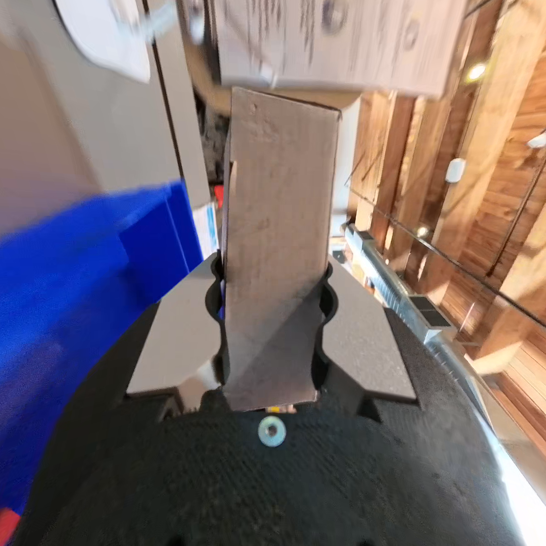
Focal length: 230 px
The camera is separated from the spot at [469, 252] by 10.4ft.
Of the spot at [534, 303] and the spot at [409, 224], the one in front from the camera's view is the spot at [534, 303].
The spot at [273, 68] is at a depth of 0.8ft.
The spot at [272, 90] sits 0.9ft from the camera.
